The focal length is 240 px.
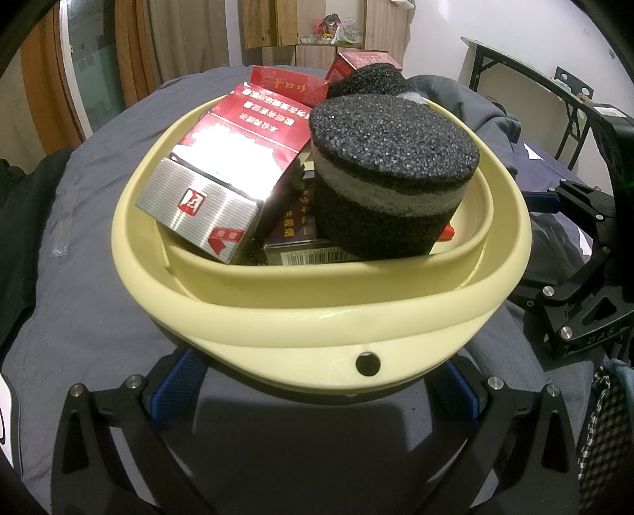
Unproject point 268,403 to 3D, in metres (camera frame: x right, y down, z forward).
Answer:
(-0.021, 0.059, 0.095)

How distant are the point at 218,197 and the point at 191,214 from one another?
11 millimetres

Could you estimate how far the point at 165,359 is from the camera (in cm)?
8.1

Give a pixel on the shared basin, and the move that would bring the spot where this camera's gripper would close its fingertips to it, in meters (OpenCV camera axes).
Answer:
[325, 317], offset (0.002, -0.024, -0.075)

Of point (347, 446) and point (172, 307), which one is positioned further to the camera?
point (347, 446)

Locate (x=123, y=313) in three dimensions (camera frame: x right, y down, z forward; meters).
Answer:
(-0.118, 0.027, 0.112)

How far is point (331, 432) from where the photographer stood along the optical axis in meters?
0.088

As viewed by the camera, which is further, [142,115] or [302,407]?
[142,115]

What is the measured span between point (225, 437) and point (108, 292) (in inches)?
4.73

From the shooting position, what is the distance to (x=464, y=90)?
24.0 cm

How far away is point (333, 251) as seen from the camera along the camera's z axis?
0.302 ft

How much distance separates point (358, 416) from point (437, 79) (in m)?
0.455

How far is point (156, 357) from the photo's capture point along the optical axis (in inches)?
3.95

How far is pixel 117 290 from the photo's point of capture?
0.119 m

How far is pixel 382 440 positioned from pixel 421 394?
0.093ft

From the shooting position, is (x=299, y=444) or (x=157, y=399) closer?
(x=157, y=399)

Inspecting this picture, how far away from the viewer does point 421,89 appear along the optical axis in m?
0.304

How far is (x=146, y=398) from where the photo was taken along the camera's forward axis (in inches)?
2.33
